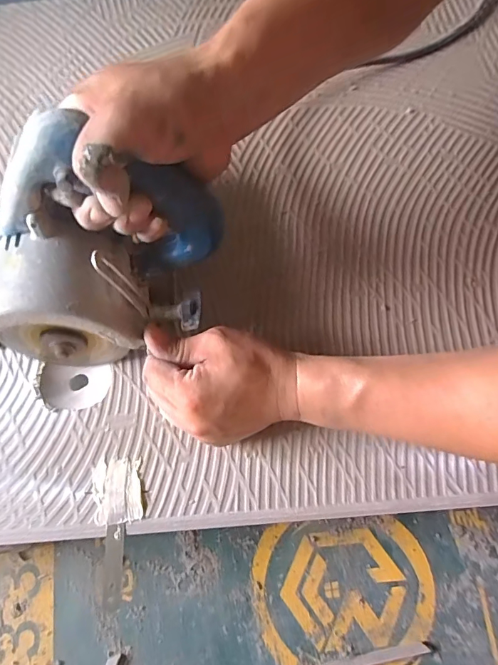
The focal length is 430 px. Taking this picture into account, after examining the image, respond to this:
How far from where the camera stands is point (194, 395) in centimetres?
29.3

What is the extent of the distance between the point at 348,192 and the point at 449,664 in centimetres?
43.0

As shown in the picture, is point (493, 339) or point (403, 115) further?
point (403, 115)

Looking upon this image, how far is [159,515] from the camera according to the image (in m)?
0.328

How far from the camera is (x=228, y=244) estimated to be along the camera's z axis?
41.8 cm

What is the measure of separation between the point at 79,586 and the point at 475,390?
35.6 centimetres

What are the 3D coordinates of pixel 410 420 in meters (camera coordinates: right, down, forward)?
(0.102, 0.059, 0.275)

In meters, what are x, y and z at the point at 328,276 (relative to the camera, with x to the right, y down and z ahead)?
(0.071, -0.046, 0.412)

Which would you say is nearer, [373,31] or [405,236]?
[373,31]

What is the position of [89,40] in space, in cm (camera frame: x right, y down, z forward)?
(-17.4, -30.6, 51.4)

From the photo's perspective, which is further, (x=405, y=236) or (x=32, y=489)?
(x=405, y=236)

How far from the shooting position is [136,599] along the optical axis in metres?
0.349

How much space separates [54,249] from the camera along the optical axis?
0.982ft

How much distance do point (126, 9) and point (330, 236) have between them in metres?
0.353

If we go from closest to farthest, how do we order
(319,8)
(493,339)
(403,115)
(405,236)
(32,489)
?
(319,8), (32,489), (493,339), (405,236), (403,115)

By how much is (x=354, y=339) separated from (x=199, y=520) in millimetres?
204

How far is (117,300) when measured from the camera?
12.17 inches

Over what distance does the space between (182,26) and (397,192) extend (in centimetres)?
30.2

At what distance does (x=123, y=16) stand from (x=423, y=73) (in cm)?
32.8

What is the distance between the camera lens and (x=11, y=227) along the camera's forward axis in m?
0.299

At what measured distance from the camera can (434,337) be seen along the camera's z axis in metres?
0.392

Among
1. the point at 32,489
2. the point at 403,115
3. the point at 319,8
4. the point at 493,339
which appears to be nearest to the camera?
the point at 319,8

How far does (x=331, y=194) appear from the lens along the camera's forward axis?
44.6 centimetres
